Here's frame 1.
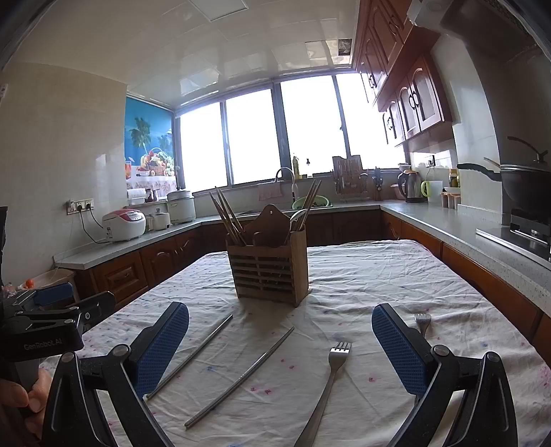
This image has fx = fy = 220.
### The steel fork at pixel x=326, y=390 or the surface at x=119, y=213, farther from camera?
The surface at x=119, y=213

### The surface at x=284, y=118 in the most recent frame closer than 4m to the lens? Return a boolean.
True

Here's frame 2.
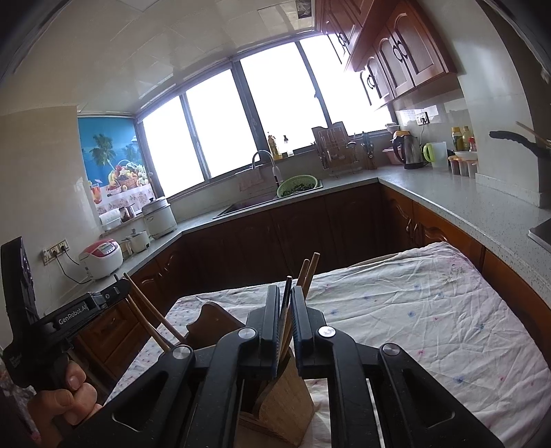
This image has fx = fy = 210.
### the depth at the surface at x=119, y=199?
1.60m

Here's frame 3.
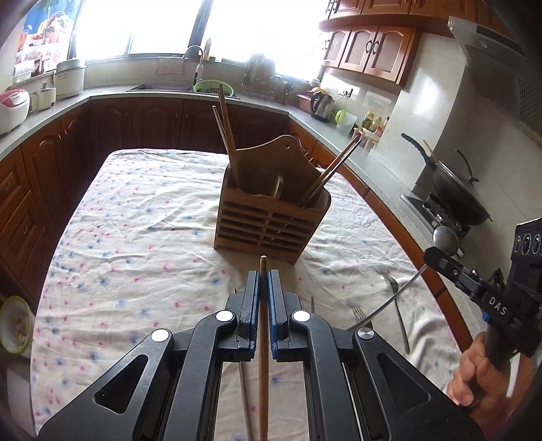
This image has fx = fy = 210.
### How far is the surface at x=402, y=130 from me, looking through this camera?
0.81m

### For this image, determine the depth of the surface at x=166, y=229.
0.33m

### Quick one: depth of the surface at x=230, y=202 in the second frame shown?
1.94m

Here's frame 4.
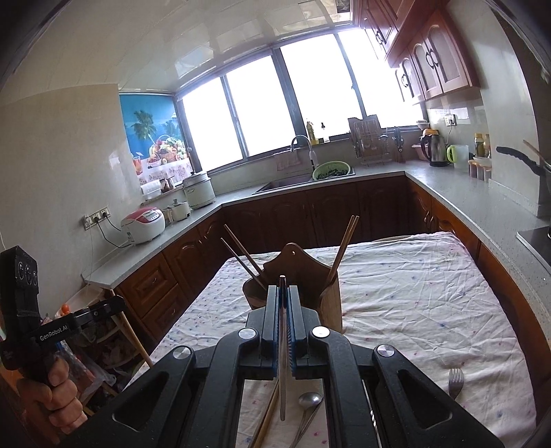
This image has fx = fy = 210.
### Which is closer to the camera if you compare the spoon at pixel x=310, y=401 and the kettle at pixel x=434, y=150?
The spoon

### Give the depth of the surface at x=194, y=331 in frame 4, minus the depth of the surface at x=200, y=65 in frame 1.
-1.16m

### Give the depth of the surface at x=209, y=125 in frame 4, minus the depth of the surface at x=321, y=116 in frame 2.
0.47m

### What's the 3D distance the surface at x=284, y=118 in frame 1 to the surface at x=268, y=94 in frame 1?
0.38m

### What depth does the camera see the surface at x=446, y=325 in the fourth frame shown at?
0.27m

